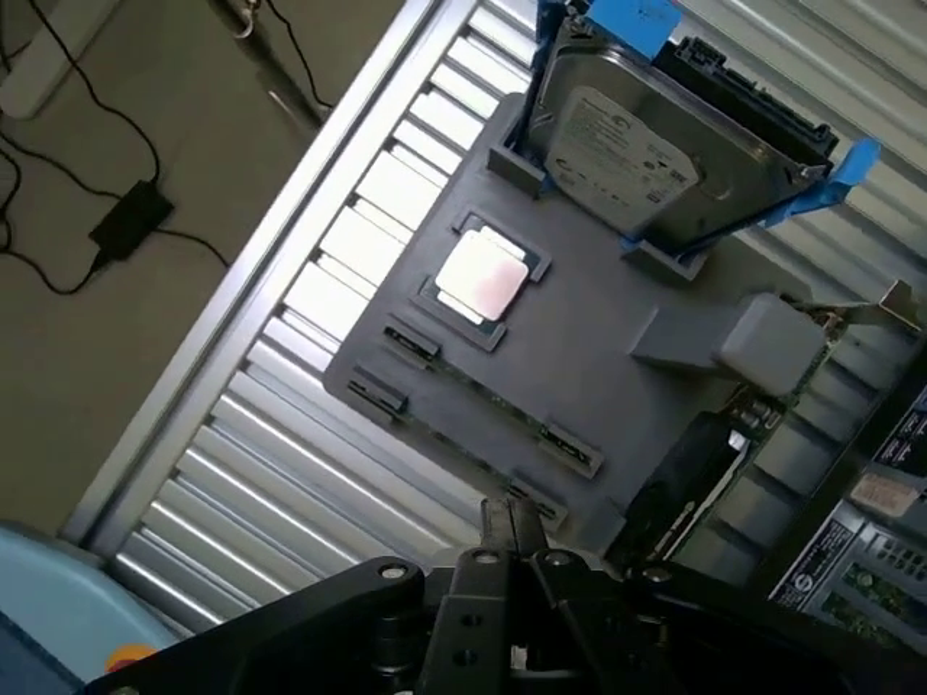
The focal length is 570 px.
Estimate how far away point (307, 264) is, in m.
0.344
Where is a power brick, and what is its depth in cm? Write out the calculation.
Position in the image: (132, 216)
Endpoints: (102, 250), (159, 193)
Apparent size = √((159 - 102)² + (250 - 193)²) = 81 px
Actual size ≈ 17.4 cm
Distance = focal length · actual size / apparent size = 570 · 17.4 / 81 = 122.4 cm
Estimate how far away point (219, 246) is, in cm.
119.9
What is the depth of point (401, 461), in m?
0.347
